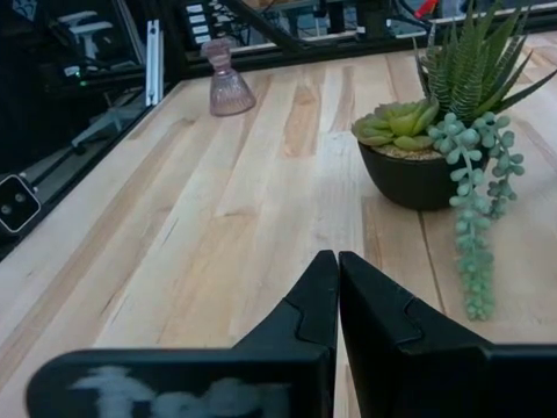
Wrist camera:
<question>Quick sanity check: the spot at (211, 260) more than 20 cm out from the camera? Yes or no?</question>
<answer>Yes</answer>
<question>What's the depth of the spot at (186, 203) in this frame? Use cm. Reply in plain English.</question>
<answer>The spot at (186, 203) appears at a camera distance of 37.2 cm.</answer>
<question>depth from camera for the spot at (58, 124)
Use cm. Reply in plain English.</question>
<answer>Looking through the camera, the spot at (58, 124) is about 262.3 cm away.</answer>
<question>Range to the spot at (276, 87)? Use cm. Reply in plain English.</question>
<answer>The spot at (276, 87) has a depth from the camera of 58.7 cm.</answer>
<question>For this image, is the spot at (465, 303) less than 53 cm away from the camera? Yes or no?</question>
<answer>Yes</answer>
